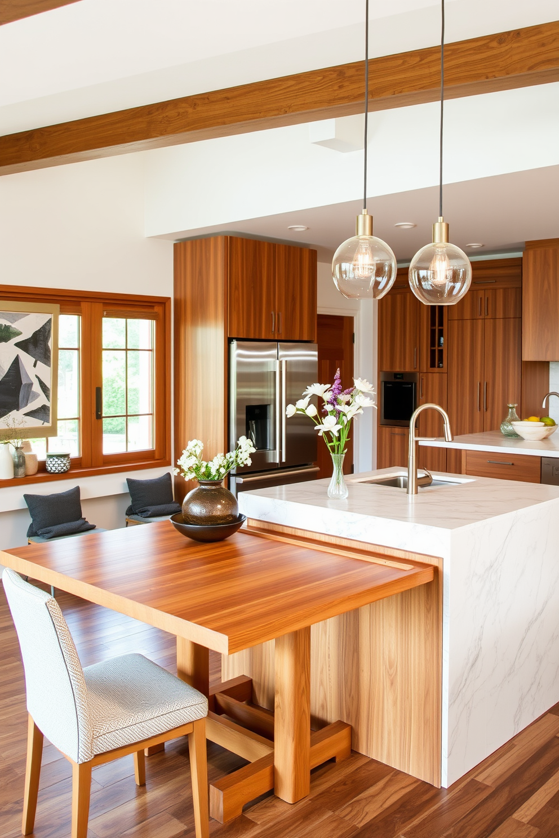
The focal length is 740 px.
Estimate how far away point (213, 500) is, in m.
2.709
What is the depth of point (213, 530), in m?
2.699
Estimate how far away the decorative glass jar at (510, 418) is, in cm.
535.5
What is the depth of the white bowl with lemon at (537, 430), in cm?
505.1
